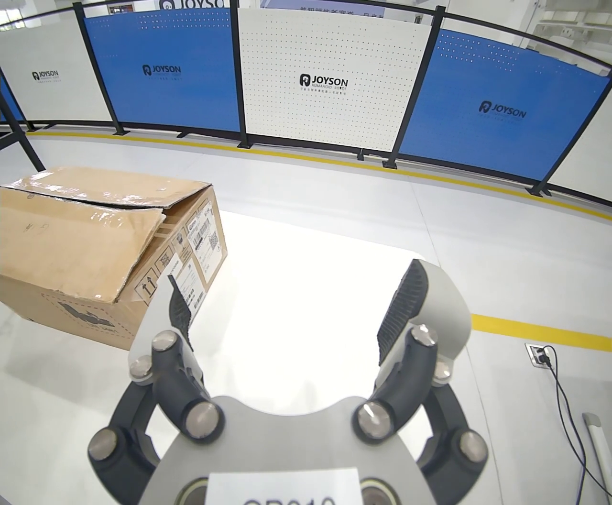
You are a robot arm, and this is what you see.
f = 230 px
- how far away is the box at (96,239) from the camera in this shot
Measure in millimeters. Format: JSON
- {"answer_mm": 263}
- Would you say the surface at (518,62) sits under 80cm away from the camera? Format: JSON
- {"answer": false}
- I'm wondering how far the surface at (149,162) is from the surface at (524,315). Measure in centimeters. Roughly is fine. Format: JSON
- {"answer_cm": 288}
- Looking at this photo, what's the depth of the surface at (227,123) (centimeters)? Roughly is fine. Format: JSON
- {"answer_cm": 230}
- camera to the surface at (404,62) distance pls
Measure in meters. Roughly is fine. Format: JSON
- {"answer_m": 1.76}
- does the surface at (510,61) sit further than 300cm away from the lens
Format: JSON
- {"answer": false}
